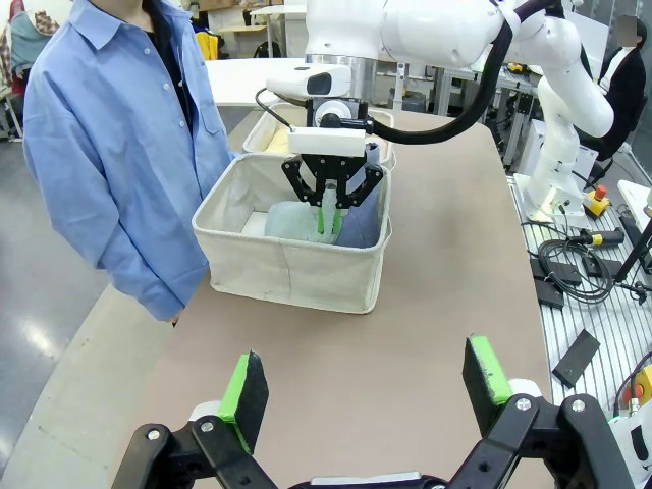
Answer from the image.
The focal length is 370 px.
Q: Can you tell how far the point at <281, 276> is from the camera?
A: 54.4 centimetres
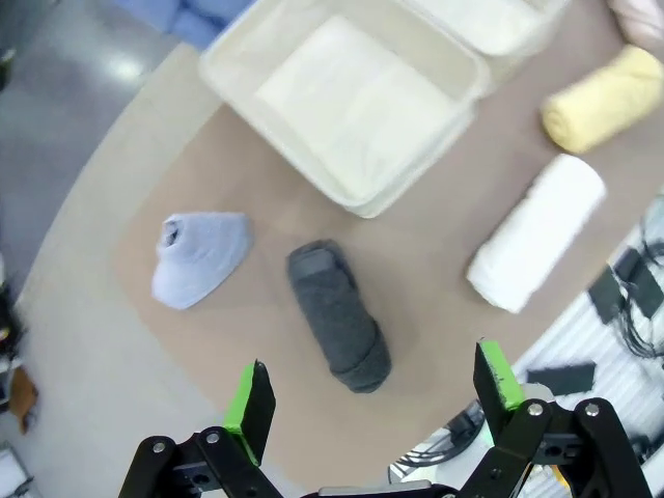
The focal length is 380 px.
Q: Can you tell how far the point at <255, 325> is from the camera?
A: 55.6 centimetres
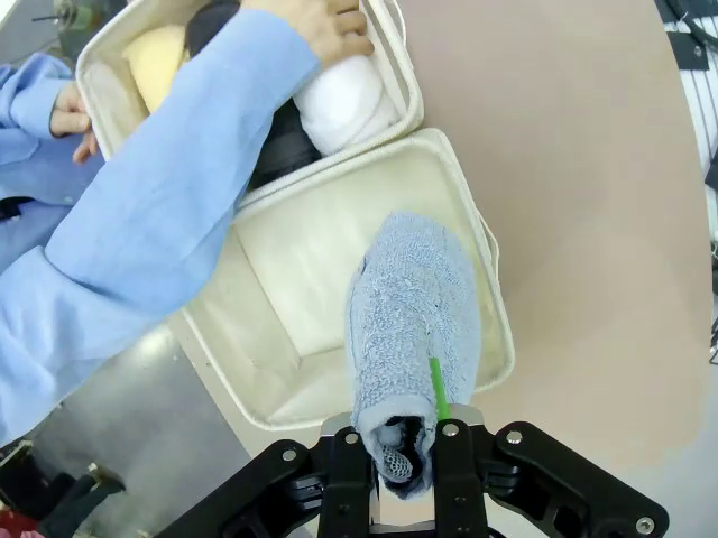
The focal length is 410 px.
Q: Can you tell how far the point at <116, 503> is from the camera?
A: 271.5 centimetres
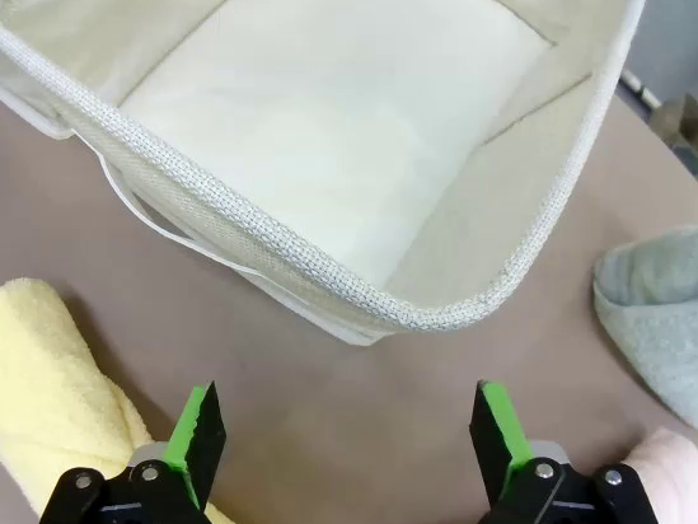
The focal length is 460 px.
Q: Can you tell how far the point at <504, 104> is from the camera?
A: 29.1 centimetres
